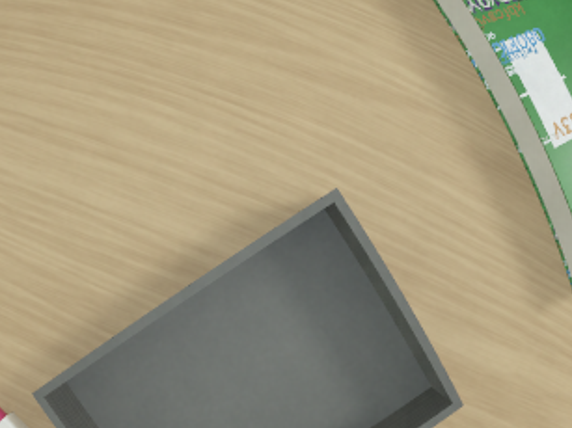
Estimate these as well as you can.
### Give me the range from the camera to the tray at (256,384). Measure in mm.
200 mm

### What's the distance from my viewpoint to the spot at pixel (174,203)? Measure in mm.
206 mm

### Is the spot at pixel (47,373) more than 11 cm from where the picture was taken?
Yep

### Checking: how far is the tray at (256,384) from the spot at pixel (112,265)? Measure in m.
0.083 m

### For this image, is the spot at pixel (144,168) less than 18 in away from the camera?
Yep

